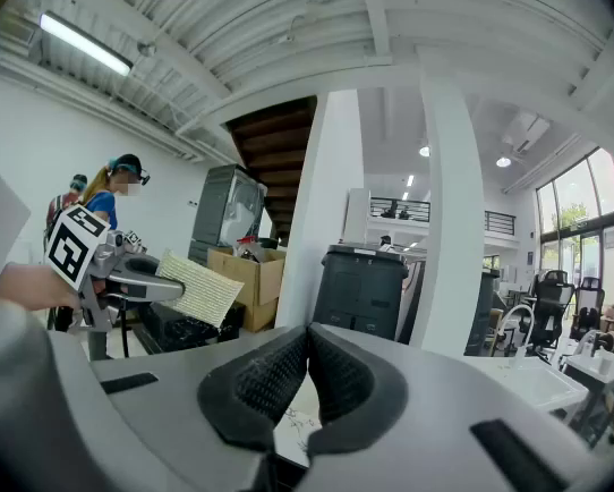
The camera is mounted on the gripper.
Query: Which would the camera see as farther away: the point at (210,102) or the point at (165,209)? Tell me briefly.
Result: That's the point at (165,209).
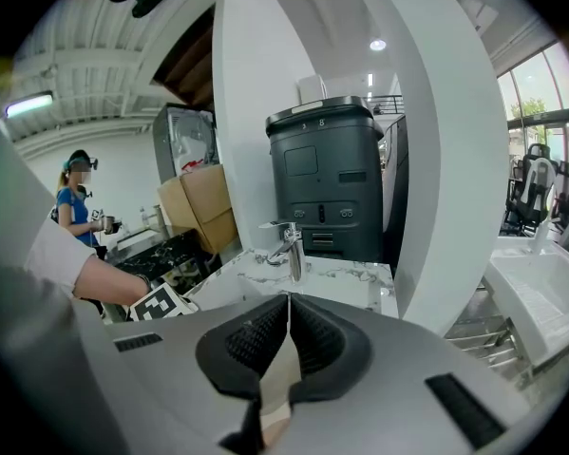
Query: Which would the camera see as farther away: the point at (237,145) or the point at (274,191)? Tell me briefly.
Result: That's the point at (274,191).
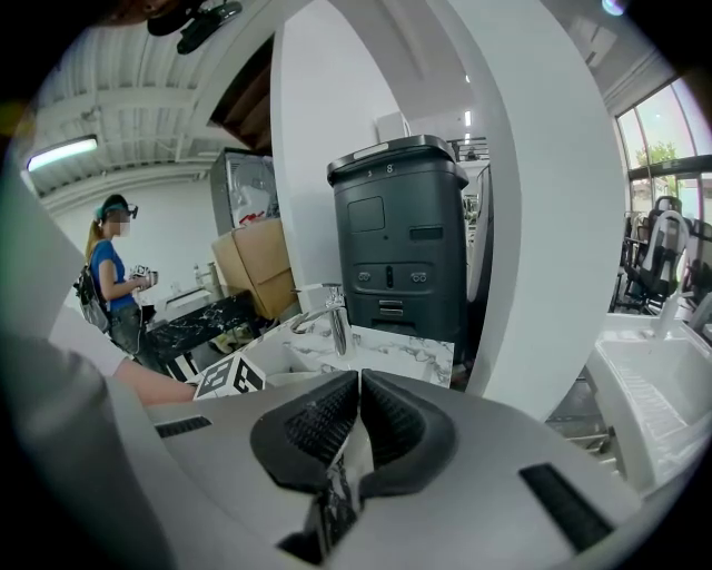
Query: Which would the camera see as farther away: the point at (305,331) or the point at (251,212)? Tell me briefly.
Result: That's the point at (251,212).
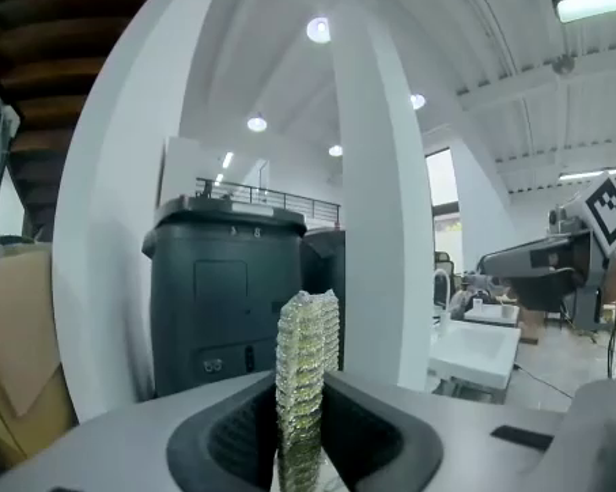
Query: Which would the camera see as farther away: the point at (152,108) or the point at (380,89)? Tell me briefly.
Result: That's the point at (152,108).
